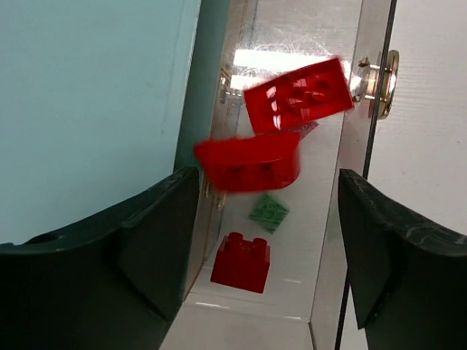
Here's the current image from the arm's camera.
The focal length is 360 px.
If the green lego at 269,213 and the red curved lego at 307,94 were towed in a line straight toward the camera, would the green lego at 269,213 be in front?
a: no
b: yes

a

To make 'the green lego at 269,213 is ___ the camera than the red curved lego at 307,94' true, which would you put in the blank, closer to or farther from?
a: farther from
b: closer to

a

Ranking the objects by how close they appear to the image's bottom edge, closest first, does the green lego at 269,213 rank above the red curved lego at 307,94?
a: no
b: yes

b

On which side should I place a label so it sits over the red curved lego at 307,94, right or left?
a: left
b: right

b

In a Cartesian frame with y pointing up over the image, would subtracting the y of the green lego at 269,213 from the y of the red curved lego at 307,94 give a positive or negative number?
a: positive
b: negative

a

